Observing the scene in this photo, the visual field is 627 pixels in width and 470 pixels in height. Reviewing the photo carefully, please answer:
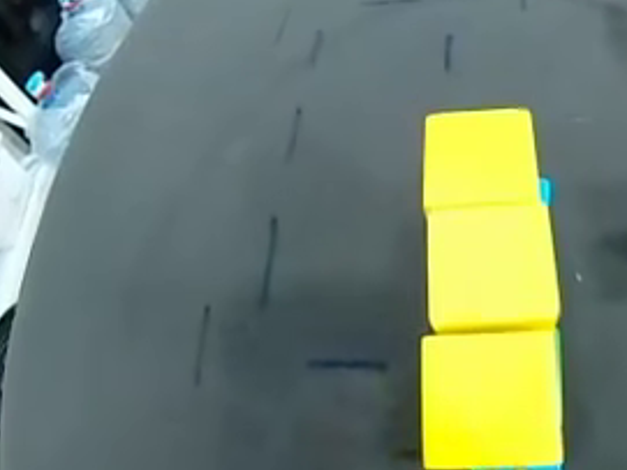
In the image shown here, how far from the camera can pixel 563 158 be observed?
0.208 meters

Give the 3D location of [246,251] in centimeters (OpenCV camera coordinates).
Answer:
(-3.5, 0.7, 24.9)

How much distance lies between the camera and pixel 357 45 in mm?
292

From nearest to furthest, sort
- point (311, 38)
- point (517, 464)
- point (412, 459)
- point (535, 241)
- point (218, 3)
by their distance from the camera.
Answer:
1. point (517, 464)
2. point (535, 241)
3. point (412, 459)
4. point (311, 38)
5. point (218, 3)

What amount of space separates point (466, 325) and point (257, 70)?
0.256 metres

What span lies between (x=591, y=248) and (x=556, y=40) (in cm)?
13.8

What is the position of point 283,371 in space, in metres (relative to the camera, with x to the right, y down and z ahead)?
(-0.015, 0.059, 0.213)

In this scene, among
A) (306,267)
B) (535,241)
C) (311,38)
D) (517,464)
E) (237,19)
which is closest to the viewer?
(517,464)

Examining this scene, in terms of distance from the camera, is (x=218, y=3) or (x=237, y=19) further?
(x=218, y=3)

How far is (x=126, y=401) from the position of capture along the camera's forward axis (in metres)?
0.240

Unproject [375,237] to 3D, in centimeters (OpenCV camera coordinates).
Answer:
(2.9, 0.1, 22.5)

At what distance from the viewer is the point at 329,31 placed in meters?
0.308

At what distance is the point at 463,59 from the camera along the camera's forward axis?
258 mm

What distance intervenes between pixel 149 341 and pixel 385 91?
0.605 feet

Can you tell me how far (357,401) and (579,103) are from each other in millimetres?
184

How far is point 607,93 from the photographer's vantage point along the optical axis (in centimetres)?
21.7

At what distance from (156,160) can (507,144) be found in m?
0.246

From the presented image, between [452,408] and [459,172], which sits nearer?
[452,408]

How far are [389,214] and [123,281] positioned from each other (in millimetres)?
162

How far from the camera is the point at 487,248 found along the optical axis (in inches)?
4.36

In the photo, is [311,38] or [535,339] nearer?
[535,339]

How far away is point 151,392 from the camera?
236 millimetres

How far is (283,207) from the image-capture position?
0.252m
